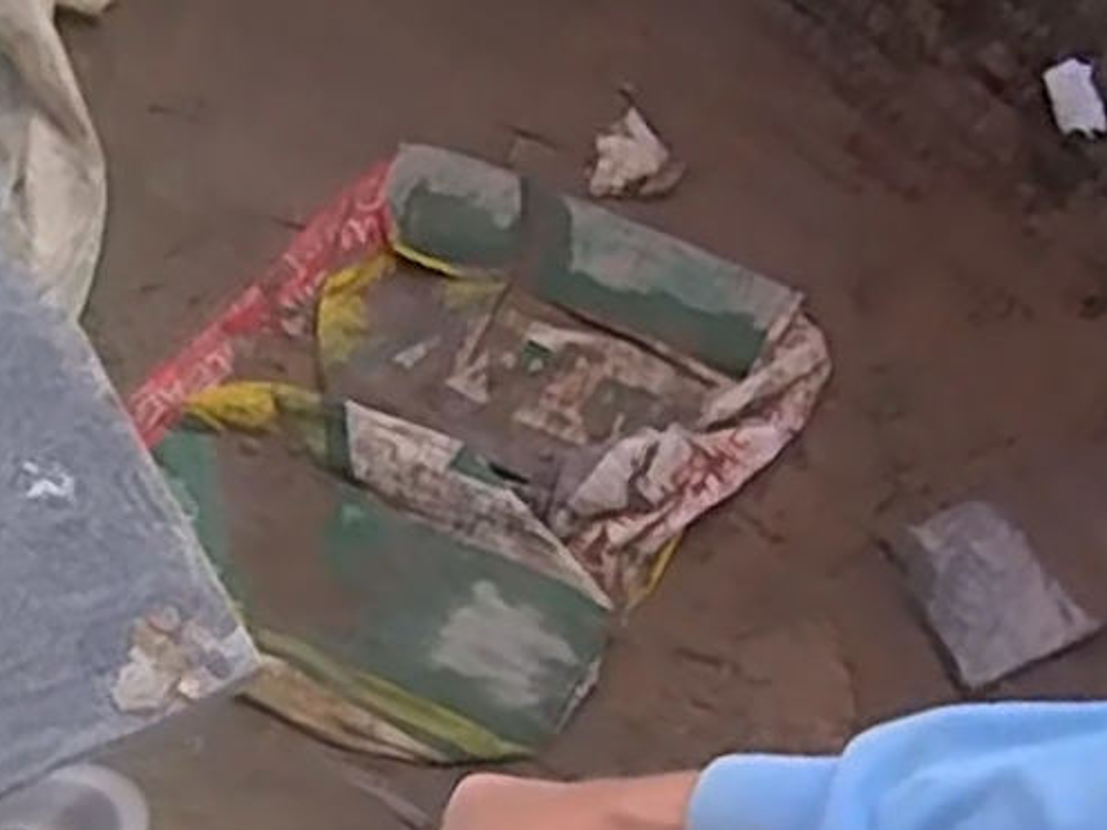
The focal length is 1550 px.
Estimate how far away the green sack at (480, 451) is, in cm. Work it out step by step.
Edges: (632, 221), (245, 700)
True size ≈ 37.1 cm
Size in pixels = √((632 − 245)² + (700 − 221)²) = 616 px
Depth = focal length × true size / size in pixels = 1550 × 37.1 / 616 = 93.4 cm
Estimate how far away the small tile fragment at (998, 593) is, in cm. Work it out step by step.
Edges: (954, 505), (1032, 661)
True size ≈ 9.7 cm
Size in pixels = √((1032 − 954)² + (661 − 505)²) = 174 px
Depth = focal length × true size / size in pixels = 1550 × 9.7 / 174 = 86.4 cm
